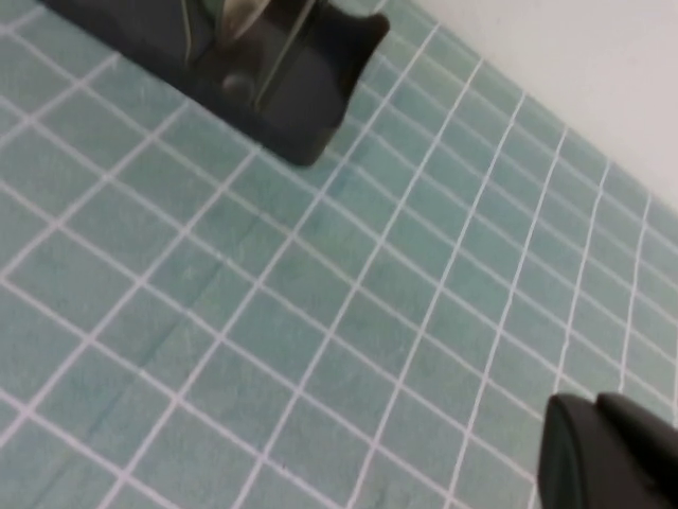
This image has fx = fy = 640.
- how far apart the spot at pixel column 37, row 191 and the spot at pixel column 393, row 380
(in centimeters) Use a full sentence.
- The Euclidean distance from the spot at pixel column 37, row 191 to the spot at pixel column 393, row 380 measures 20.6 cm.
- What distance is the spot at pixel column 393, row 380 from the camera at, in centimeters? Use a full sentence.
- Along the camera's viewing axis, the spot at pixel column 393, row 380 is 35.5 cm out.
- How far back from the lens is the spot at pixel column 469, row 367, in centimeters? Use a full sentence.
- The camera sees the spot at pixel column 469, row 367 at a depth of 38.4 cm.
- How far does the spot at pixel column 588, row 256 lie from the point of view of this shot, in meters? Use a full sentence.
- The spot at pixel column 588, row 256 sits 0.493 m from the camera.
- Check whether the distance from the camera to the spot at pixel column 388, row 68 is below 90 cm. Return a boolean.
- True
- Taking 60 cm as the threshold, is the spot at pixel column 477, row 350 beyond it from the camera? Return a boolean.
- False
